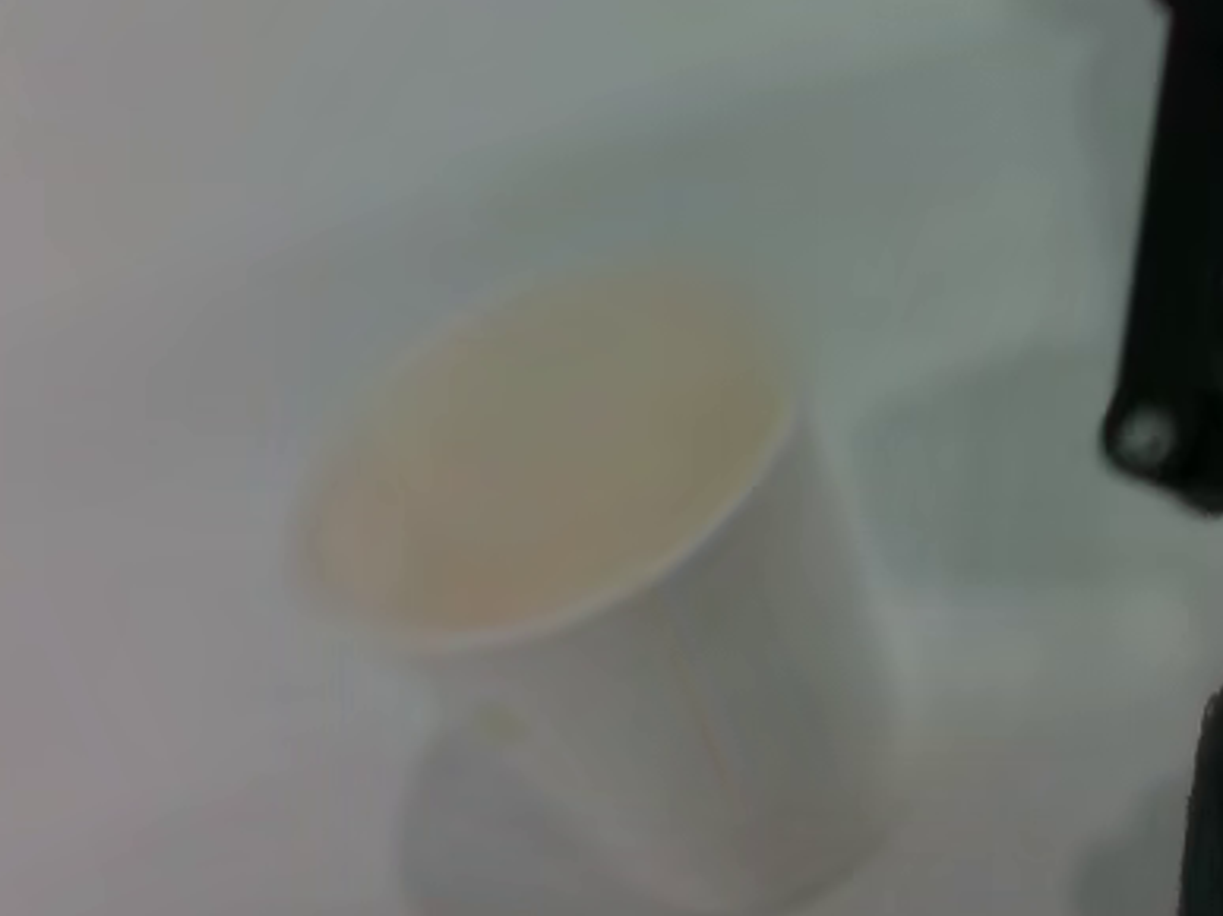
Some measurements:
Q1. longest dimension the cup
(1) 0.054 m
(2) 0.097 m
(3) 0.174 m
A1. (2) 0.097 m

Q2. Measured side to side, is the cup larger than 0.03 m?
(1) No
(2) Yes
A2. (2) Yes

